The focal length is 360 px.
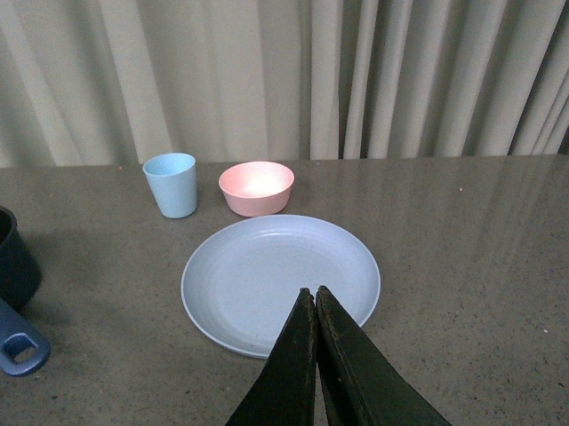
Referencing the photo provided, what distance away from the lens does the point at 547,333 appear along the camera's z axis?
1.213ft

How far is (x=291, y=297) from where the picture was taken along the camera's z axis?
410mm

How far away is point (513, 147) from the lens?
0.729m

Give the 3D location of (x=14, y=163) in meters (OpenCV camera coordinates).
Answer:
(-0.571, -0.113, 0.741)

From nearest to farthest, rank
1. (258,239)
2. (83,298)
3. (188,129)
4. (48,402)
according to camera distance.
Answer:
(48,402)
(83,298)
(258,239)
(188,129)

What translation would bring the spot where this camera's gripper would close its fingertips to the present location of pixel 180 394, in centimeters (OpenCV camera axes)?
(-10.2, 13.8, 21.8)

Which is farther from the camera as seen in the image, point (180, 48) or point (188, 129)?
point (188, 129)

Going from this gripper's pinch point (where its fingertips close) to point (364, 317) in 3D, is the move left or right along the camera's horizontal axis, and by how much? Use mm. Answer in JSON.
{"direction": "right", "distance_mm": 73}

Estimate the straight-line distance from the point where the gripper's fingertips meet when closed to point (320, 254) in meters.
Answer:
0.372

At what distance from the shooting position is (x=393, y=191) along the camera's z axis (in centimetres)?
63.3

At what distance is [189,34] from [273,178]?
298mm

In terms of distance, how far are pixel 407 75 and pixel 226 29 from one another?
33.8 cm

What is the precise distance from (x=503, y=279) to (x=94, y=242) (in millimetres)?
557

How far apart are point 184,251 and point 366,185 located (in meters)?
0.349

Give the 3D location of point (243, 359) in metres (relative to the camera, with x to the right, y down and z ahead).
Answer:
(-0.041, 0.141, 0.348)

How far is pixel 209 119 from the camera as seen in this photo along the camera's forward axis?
0.709 m

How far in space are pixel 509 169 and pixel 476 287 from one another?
39.4cm

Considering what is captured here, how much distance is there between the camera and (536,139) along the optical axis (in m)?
0.703

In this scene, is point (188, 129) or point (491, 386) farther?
point (188, 129)

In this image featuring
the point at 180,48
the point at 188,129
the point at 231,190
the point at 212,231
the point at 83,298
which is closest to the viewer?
the point at 83,298

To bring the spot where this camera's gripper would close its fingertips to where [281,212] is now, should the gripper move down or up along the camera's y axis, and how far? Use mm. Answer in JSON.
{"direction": "up", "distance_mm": 30}

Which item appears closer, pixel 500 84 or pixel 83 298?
pixel 83 298

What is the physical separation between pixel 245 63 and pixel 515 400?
601mm

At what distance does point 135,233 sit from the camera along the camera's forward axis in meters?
0.532

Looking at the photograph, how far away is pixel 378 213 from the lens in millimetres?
569

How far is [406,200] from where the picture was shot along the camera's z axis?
23.80 inches

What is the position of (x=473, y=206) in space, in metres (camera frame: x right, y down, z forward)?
(0.314, -0.018, 0.586)
